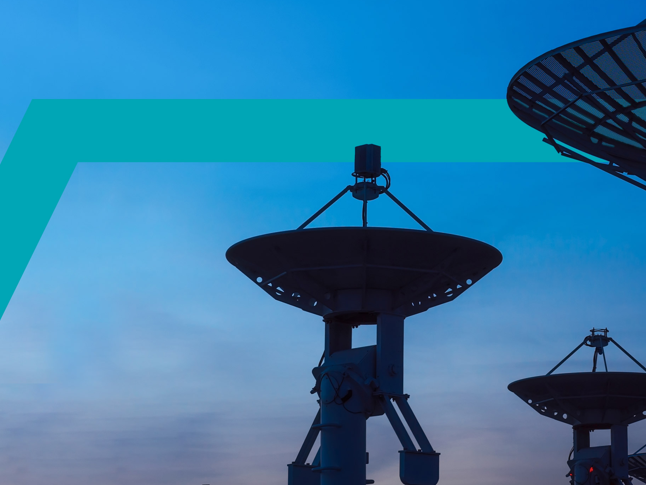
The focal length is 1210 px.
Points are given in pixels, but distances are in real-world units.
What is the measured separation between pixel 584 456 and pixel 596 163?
2658 cm

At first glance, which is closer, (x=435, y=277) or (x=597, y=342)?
(x=435, y=277)

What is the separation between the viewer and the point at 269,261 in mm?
43483

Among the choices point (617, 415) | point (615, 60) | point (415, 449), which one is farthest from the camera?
point (617, 415)

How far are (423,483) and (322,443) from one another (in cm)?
390

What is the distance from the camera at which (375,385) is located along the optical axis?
43189 mm

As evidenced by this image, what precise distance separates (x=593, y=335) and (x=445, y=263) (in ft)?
74.8

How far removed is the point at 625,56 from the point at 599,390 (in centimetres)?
2944

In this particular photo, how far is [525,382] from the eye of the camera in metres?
57.9

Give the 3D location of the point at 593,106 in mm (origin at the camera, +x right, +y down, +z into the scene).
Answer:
(7195, -3620, 31724)

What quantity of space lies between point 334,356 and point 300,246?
4563 mm

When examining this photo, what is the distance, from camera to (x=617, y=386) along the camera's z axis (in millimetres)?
56320

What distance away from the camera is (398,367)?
43.9m

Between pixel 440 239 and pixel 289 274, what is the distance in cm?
570

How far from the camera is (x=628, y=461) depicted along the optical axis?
5993cm

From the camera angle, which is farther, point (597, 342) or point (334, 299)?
point (597, 342)

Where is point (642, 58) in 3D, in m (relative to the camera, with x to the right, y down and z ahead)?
(8.02, -4.61, 29.83)

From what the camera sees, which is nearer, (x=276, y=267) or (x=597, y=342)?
(x=276, y=267)

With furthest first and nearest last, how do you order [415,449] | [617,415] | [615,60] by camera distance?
1. [617,415]
2. [415,449]
3. [615,60]

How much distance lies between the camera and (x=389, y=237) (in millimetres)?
42039

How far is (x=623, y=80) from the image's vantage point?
30798 millimetres

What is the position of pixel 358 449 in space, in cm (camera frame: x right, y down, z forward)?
(125, 732, 4287)

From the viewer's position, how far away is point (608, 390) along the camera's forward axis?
5635 cm
